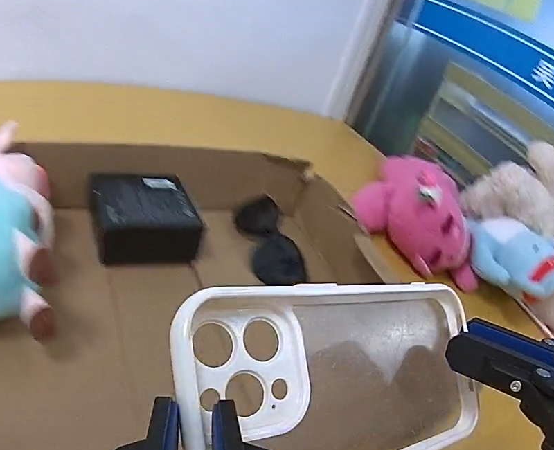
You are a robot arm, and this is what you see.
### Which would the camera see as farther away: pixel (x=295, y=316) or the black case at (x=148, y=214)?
The black case at (x=148, y=214)

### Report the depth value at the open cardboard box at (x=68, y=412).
About 24.3 centimetres

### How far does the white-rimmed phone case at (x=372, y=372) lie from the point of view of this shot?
About 16.3 centimetres

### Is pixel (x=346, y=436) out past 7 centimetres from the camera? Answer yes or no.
Yes

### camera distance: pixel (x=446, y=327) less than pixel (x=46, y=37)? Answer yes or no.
Yes

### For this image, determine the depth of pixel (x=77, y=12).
About 70.5 centimetres

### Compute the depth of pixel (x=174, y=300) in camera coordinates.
About 37.1 centimetres

